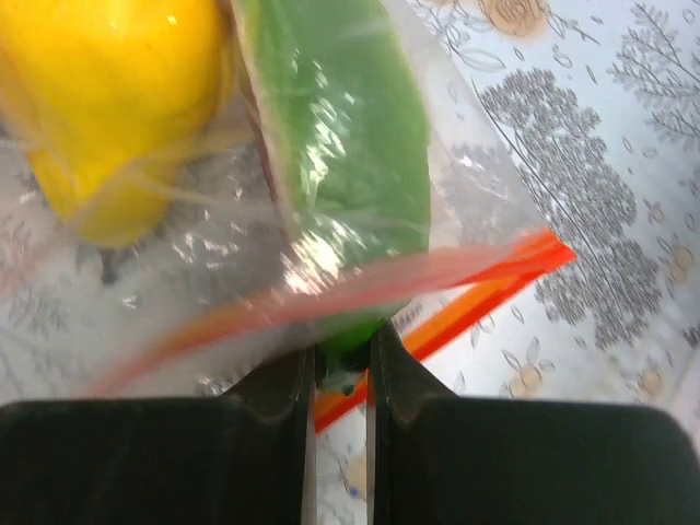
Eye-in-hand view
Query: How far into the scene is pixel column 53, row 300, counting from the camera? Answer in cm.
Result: Roughly 15.4 centimetres
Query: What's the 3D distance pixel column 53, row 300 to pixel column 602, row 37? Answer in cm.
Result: Roughly 25.9 centimetres
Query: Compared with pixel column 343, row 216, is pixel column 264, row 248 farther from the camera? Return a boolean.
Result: True
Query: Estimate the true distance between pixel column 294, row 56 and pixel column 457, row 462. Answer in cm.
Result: Roughly 10.1 centimetres
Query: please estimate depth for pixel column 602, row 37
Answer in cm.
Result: Roughly 19.8 centimetres
